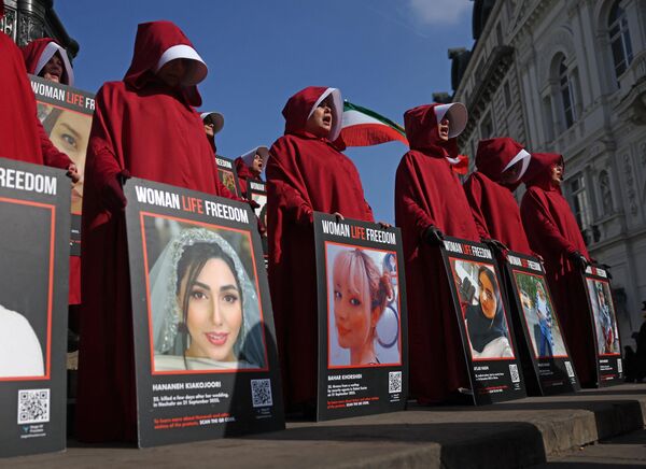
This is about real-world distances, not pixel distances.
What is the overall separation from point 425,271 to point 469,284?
381 millimetres

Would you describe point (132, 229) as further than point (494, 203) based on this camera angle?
No

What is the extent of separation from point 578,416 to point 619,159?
2348cm

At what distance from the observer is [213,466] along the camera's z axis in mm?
2133

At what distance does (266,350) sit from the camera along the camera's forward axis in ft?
10.9

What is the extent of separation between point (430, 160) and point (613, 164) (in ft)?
70.7

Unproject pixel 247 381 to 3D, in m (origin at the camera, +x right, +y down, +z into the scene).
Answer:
(-0.34, 0.65, 3.14)

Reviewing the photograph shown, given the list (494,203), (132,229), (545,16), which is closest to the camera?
(132,229)

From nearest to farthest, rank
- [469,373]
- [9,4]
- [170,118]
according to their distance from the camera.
[170,118], [469,373], [9,4]

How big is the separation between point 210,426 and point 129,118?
66.1 inches

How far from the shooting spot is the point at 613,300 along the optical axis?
7211 millimetres

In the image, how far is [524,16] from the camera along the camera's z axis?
105ft

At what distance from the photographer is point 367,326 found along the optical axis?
4.12 m

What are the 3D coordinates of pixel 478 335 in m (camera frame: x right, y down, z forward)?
(1.08, 0.70, 4.93)

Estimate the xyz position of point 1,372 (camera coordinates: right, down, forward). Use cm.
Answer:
(-112, 48, 246)

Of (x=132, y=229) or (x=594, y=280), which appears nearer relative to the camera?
(x=132, y=229)

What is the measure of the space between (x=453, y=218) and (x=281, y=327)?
1993mm

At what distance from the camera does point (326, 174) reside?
4.84 meters

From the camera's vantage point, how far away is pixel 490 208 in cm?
664

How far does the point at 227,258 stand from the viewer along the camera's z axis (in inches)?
129

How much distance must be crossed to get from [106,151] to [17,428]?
1.52m

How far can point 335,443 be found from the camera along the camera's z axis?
8.61ft

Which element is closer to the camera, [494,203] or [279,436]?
[279,436]
